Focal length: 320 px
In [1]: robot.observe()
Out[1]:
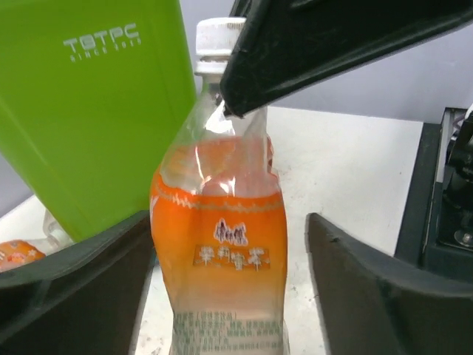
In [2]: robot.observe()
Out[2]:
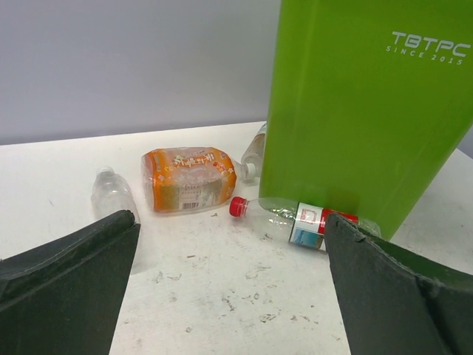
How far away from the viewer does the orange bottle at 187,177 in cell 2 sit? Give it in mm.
It's 515 millimeters away.

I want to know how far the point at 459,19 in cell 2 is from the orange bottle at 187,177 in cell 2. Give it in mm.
Roughly 392 millimeters in a straight line.

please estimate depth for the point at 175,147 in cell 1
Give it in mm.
I'd say 113 millimeters.

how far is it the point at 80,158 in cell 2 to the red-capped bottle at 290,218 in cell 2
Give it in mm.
The distance is about 423 millimeters.

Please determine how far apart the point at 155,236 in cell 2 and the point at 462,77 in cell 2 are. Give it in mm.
I get 445 millimeters.

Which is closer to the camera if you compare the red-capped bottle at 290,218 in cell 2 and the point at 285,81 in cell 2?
Going with the point at 285,81 in cell 2.

